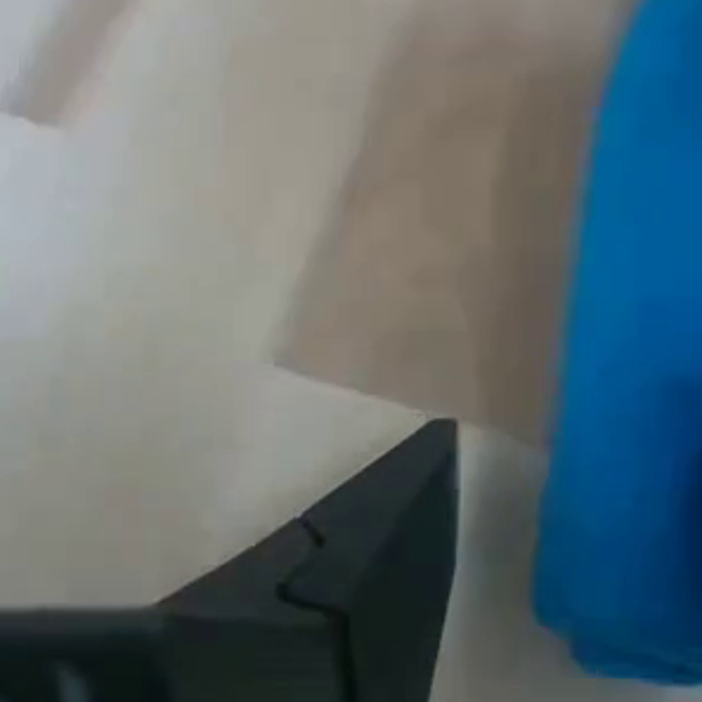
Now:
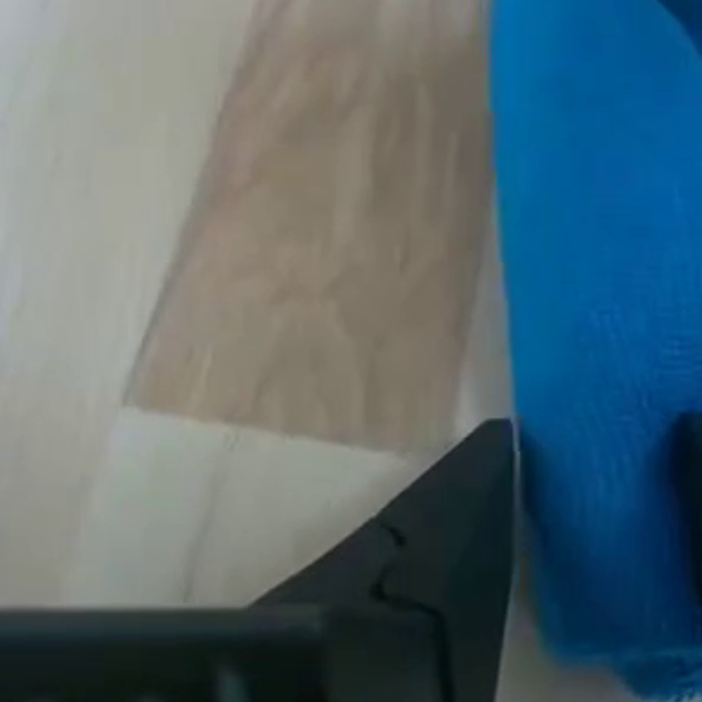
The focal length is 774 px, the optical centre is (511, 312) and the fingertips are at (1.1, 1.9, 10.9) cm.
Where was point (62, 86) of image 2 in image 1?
[234, 72]
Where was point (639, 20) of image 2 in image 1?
out of view
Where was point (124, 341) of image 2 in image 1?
[269, 305]
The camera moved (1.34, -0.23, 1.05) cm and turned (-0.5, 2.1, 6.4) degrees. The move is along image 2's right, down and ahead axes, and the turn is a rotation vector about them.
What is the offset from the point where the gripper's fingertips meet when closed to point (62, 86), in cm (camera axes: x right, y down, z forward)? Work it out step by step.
In image 1: (234, 72)
Lens distortion: small
Corrected for the turn = (234, 72) rotated by (0.5, -2.1, -6.4) degrees = (175, 96)
Parallax in x = 175 - 62 = 113 px
Pixels from centre = 175 - 511 = -336 px
Depth = (focal length × move right - pixels from centre × move ahead) / parallax = (774 × 1.34 - (-336) × 1.05) / 113 = (1037.16 - (-352.8)) / 113 = 1389.96 / 113 = 12.3 cm
Right of the camera = (x - centre x) × depth / focal length = (62 - 511) × 12.3 / 774 = -7.1 cm
Down from the camera = (y - centre y) × depth / focal length = (86 - 312) × 12.3 / 774 = -3.6 cm
Offset = (right, down, depth) - fingertips = (-7.1, -3.6, 12.3) - (1.1, 1.9, 10.9) = (-8.2, -5.5, 1.4) cm
Between the fingers? no
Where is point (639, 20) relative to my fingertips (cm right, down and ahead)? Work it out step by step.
In image 1: out of view, so can't triangulate
Depth ≈ 12.6 cm
Right of the camera = (x - centre x) × depth / focal length = (639 - 511) × 12.6 / 774 = 2.1 cm
Down from the camera = (y - centre y) × depth / focal length = (20 - 312) × 12.6 / 774 = -4.8 cm
Offset = (right, down, depth) - fingertips = (2.1, -4.8, 12.6) - (1.1, 1.9, 10.9) = (1.0, -6.7, 1.7) cm
Between the fingers? no
